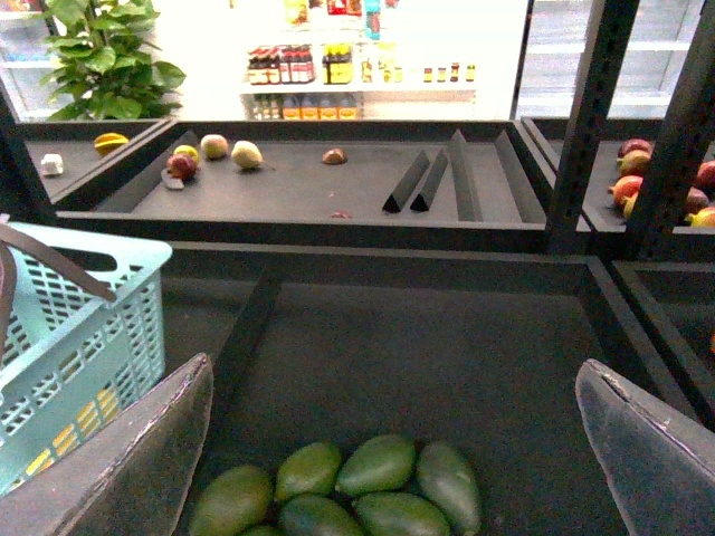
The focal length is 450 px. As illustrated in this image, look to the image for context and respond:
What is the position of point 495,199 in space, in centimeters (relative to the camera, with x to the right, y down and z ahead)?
(34.6, -18.5, 111.3)

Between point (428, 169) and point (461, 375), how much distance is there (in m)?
0.777

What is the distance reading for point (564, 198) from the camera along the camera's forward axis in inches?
29.13

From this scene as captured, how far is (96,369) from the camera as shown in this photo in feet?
1.458

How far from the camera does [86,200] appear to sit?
3.684 feet

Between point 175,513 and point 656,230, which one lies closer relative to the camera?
point 175,513

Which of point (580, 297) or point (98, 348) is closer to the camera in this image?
point (98, 348)

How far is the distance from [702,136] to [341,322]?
0.610m

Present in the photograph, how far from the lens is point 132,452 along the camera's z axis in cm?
7.0

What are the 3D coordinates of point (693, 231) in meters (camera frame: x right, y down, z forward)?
(0.591, -0.073, 0.775)

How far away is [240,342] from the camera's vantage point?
67.4 centimetres

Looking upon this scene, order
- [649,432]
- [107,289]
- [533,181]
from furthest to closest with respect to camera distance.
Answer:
[533,181] → [107,289] → [649,432]

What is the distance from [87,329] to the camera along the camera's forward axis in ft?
1.359

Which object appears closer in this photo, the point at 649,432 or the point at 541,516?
the point at 649,432

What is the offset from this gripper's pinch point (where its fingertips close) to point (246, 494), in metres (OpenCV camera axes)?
(-0.121, 0.203, 0.350)

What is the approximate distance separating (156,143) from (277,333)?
3.405ft

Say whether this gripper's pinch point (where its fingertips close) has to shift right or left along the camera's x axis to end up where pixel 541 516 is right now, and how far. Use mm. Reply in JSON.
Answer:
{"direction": "right", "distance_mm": 187}

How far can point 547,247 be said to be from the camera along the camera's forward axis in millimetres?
793

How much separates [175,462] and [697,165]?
2.732ft

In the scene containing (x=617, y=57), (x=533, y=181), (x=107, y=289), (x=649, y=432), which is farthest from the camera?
(x=533, y=181)

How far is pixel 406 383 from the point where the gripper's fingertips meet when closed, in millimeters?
549

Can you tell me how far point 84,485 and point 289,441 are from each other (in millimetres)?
519

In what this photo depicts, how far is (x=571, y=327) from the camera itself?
0.722 m

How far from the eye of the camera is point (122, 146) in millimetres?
1367

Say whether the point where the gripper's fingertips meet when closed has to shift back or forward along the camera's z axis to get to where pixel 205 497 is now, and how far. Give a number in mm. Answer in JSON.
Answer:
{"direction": "forward", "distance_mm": 348}

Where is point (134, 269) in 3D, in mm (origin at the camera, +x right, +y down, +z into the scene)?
(-260, -4, 516)

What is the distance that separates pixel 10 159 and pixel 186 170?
48.3 cm
